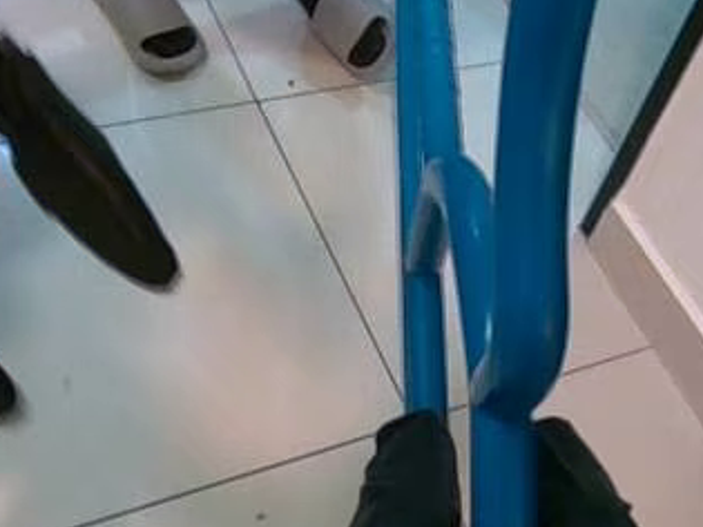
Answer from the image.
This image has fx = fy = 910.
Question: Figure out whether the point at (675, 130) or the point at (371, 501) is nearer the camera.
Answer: the point at (371, 501)

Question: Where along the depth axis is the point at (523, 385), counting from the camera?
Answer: 7.4 cm

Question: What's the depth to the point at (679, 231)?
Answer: 102.4 cm

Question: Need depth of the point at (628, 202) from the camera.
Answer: 107.9 cm

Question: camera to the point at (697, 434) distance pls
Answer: 96.0 cm

